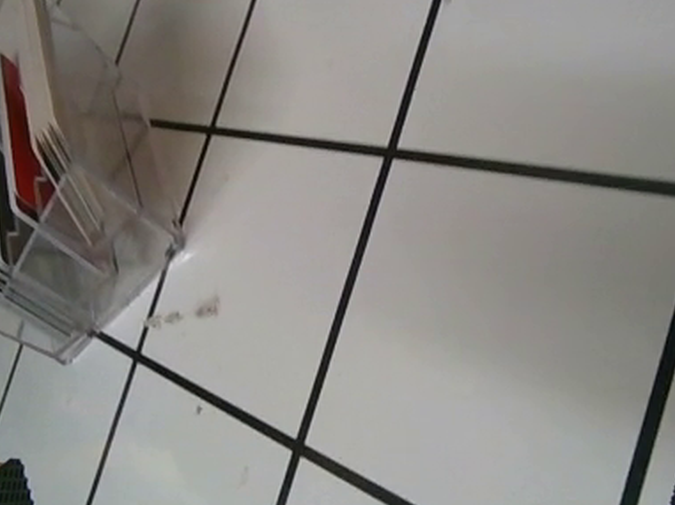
Please estimate how far the surface at (257,174) lies from the surface at (433,502). Report lengths in millimeters.
=> 138 millimeters.
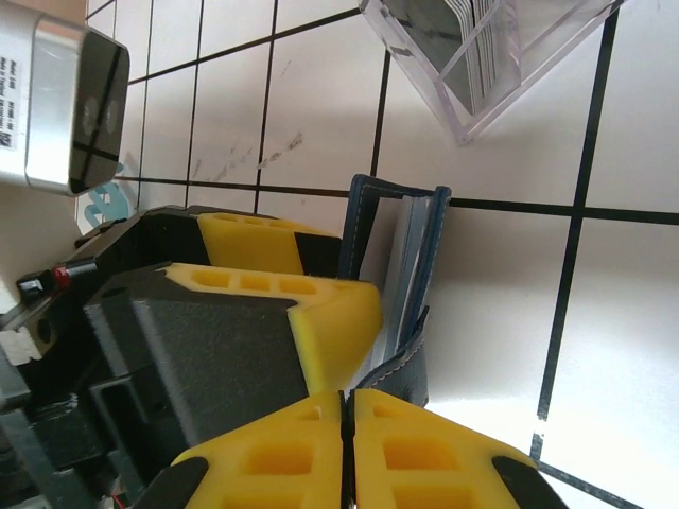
Please estimate how far the surface at (617,185) lies from the surface at (587,132). Report lengths in millimeters.
=> 23 millimeters.
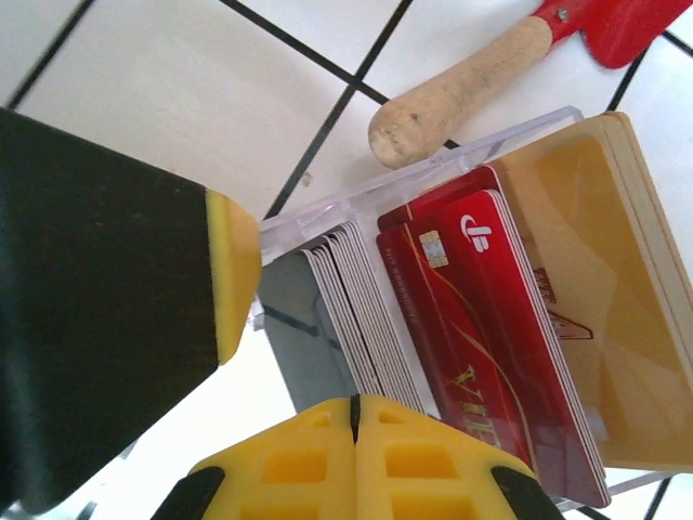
Please estimate how far the surface at (44,263) lies from the surface at (286,166). Report lengths in millimeters.
=> 117 millimeters.
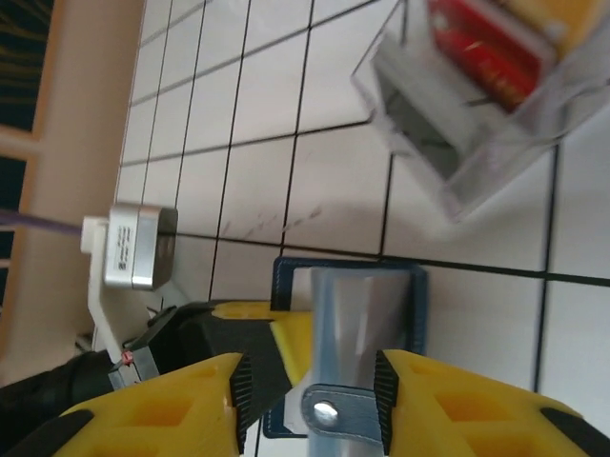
Please estimate how far the surface at (596,357) lies from the surface at (397,227). Report lengths in millimeters.
=> 126 millimeters.
